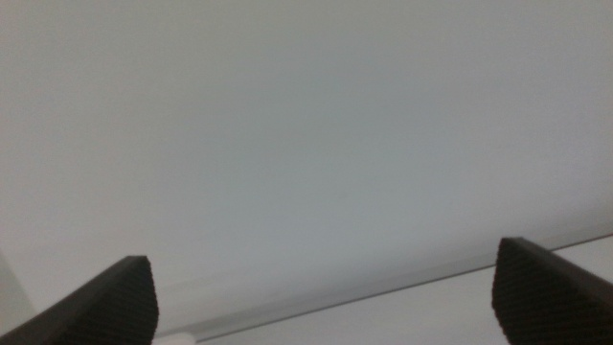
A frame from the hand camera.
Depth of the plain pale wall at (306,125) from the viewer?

0.597 m or so.

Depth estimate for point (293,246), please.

Its depth is about 0.693 m.

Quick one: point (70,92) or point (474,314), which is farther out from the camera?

Point (474,314) is further away.

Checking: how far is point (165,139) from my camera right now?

About 0.562 m.

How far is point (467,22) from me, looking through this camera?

That's 0.580 m.

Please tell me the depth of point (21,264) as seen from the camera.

Somewhere near 0.595 m.

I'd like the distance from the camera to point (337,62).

0.566 m from the camera.

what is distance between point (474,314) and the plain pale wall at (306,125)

Somewhere around 0.388 m.

